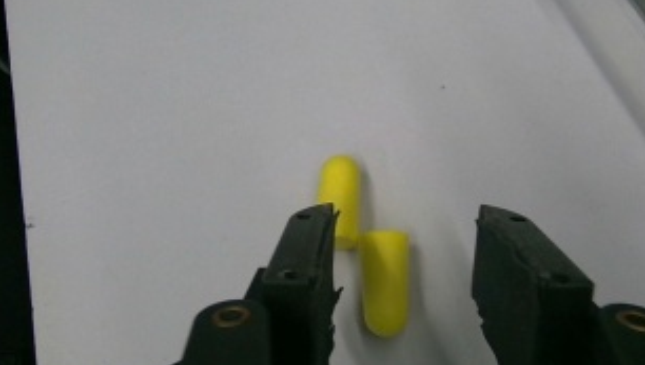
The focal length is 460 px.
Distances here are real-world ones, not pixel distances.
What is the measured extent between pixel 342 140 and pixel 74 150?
0.282 ft

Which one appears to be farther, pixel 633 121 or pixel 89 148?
pixel 89 148

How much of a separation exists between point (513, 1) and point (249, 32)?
0.085 m

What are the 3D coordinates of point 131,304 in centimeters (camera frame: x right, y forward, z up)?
(-5.2, 12.8, -3.4)

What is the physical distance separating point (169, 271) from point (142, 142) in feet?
0.143

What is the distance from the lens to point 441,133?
0.129m

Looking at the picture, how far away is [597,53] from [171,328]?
0.465 ft

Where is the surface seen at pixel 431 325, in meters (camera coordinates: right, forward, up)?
(0.027, 0.109, -0.035)

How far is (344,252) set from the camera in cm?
12.1

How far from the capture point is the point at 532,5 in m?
0.139

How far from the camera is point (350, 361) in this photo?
0.110m

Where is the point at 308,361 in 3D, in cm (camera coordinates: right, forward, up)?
(-0.2, 6.7, -2.7)

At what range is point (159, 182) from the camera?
0.141m

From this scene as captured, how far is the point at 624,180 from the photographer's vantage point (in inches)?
4.44

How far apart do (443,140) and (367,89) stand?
0.092ft

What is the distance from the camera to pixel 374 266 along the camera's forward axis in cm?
10.8

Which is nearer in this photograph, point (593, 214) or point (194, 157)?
point (593, 214)

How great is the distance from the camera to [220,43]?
0.515 feet

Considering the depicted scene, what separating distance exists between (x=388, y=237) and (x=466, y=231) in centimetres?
2.3

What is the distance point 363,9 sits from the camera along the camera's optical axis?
15.1 centimetres
